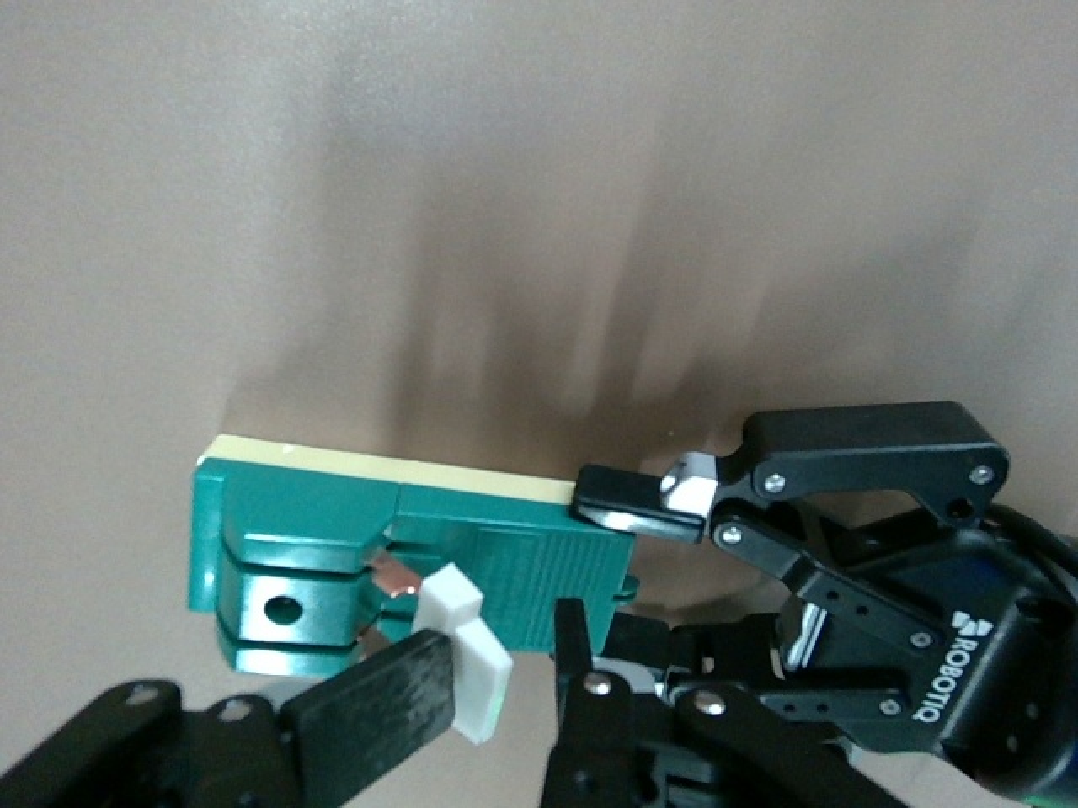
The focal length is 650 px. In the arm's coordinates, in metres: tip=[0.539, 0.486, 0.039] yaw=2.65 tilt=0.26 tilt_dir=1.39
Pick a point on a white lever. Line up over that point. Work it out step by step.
White lever: at (465, 648)
Going straight down, the gripper lands at: (500, 643)
Error right in the picture ≈ -0.008 m
Error up in the picture ≈ 0.013 m
Picture right, in the arm's axes = (cos(yaw), sin(yaw)) = (cos(2.65), sin(2.65)) = (-0.882, 0.472)
Picture up, in the arm's axes = (-sin(yaw), cos(yaw)) = (-0.472, -0.882)
Move = error right × picture right + error up × picture up = -0.008 × (-0.882, 0.472) + 0.013 × (-0.472, -0.882) = (0.001, -0.015) m
New position = tip + move = (0.539, 0.486) + (0.001, -0.015) = (0.540, 0.471) m
Length of the move = √(0.001² + (-0.015)²) = 0.015 m
Lined up before the move (within 0.02 m)? 0.015 < 0.02, so yes
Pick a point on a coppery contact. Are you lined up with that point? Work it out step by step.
Coppery contact: at (400, 579)
Going straight down, the gripper lands at: (500, 643)
Error right in the picture ≈ -0.025 m
Error up in the picture ≈ 0.016 m
Picture right, in the arm's axes = (cos(yaw), sin(yaw)) = (cos(2.65), sin(2.65)) = (-0.882, 0.472)
Picture up, in the arm's axes = (-sin(yaw), cos(yaw)) = (-0.472, -0.882)
Move = error right × picture right + error up × picture up = -0.025 × (-0.882, 0.472) + 0.016 × (-0.472, -0.882) = (0.014, -0.026) m
New position = tip + move = (0.539, 0.486) + (0.014, -0.026) = (0.553, 0.460) m
Length of the move = √(0.014² + (-0.026)²) = 0.030 m
Lined up (within 0.02 m)? 0.030 ≥ 0.02, so no
